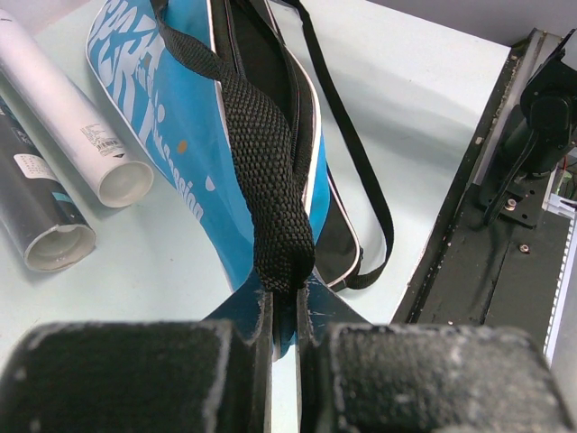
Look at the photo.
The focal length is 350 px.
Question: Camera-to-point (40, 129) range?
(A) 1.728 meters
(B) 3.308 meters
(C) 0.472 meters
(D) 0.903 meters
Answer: (C)

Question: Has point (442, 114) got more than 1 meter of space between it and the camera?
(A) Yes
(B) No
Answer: (B)

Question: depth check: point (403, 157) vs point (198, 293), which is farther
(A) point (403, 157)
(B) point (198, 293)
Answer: (A)

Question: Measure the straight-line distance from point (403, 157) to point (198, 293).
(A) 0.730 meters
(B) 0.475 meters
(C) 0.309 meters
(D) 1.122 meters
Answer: (C)

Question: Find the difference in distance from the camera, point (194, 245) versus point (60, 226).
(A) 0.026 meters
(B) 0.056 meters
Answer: (B)

